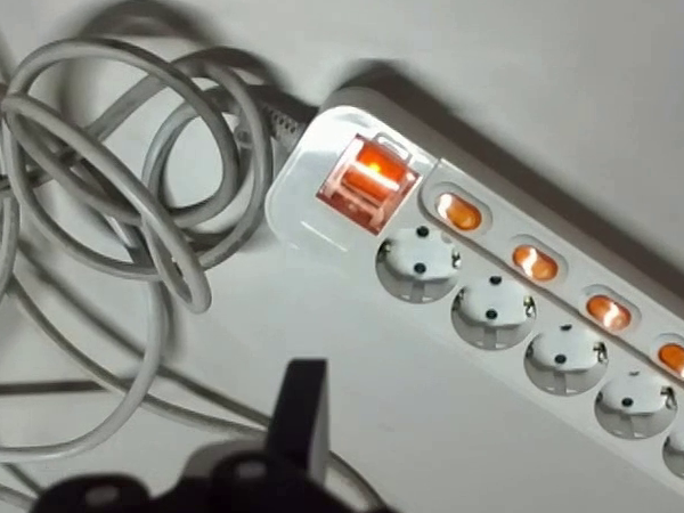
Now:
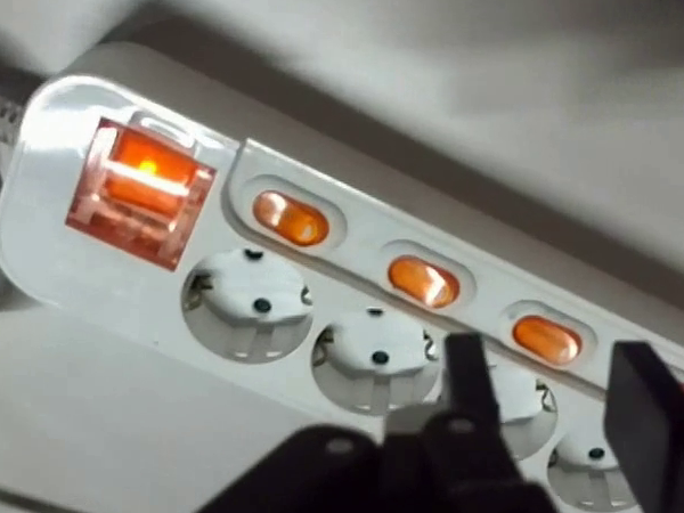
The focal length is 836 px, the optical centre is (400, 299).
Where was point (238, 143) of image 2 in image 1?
[437, 160]
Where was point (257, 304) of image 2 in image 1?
[416, 267]
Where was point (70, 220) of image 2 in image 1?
[319, 194]
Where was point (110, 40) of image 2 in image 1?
[353, 84]
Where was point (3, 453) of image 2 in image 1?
[202, 354]
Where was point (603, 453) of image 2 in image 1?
[632, 402]
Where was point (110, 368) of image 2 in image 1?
[295, 302]
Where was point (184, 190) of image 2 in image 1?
[394, 185]
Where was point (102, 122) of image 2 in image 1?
[356, 136]
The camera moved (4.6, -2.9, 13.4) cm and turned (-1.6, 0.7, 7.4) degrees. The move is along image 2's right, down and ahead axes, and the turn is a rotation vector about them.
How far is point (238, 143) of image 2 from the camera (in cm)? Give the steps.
Match in image 1: (437, 160)
Lens distortion: small
Without the rotation = (437, 160) rotated by (1.6, -0.7, -7.4) degrees = (407, 133)
Disparity in x = 407 - 238 = 169 px
Pixels from centre = 407 - 400 = 7 px
Depth = (focal length * move right - pixels from centre * move ahead) / disparity = (836 * 4.6 - 7 * 13.4) / 169 = (3845.6 - 93.8) / 169 = 3751.8 / 169 = 22.2 cm
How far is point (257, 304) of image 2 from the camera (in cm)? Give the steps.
Match in image 1: (416, 267)
Lens distortion: small
Without the rotation = (416, 267) rotated by (1.6, -0.7, -7.4) degrees = (400, 243)
Disparity in x = 400 - 257 = 143 px
Pixels from centre = 400 - 400 = 0 px
Depth = (focal length * move right - pixels from centre * move ahead) / disparity = (836 * 4.6 - 0 * 13.4) / 143 = (3845.6 - 0) / 143 = 3845.6 / 143 = 26.9 cm
